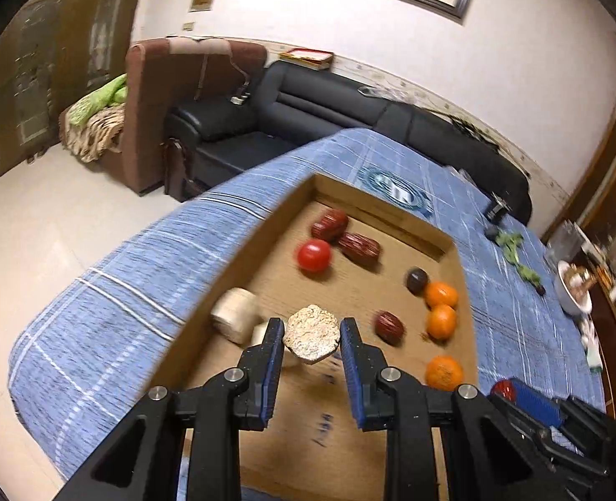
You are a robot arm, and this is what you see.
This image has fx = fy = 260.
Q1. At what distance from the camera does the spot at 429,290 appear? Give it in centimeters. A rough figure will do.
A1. 24cm, roughly.

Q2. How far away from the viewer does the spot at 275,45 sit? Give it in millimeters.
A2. 1420mm or so.

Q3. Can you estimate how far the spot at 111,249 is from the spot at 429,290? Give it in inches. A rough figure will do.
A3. 54in

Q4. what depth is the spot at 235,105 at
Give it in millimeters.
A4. 1305mm or so.

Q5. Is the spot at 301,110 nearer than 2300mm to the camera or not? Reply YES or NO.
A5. YES

